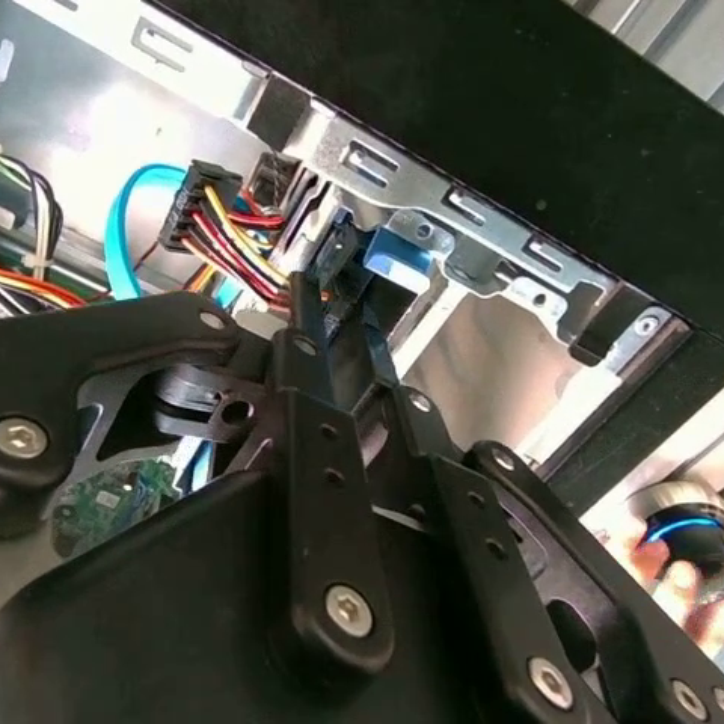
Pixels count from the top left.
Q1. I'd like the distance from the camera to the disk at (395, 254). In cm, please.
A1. 14.1

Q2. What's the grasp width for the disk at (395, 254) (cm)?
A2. 1.0

